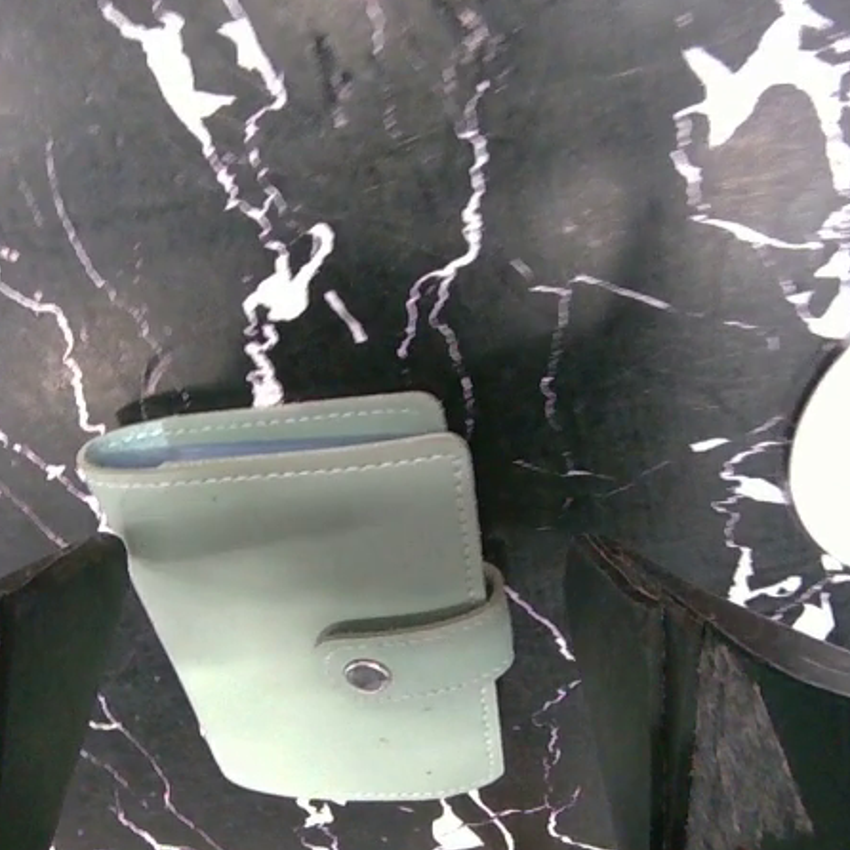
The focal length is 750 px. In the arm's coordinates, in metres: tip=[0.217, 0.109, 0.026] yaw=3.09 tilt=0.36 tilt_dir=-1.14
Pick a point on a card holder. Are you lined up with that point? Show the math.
Card holder: pixel (326, 603)
Where the gripper would land: (343, 547)
Gap right in the picture ≈ -0.002 m
Gap up in the picture ≈ -0.011 m
Picture right, in the arm's axes = (cos(yaw), sin(yaw)) = (cos(3.09), sin(3.09)) = (-0.999, 0.052)
Picture up, in the arm's axes = (-sin(yaw), cos(yaw)) = (-0.052, -0.999)
Move = gap right × picture right + gap up × picture up = -0.002 × (-0.999, 0.052) + (-0.011) × (-0.052, -0.999) = (0.003, 0.011) m
Goal = tip + move = (0.217, 0.109) + (0.003, 0.011) = (0.220, 0.120) m
Length of the move = √(0.003² + 0.011²) = 0.011 m
Lined up (within 0.02 m)? 0.011 < 0.02, so yes
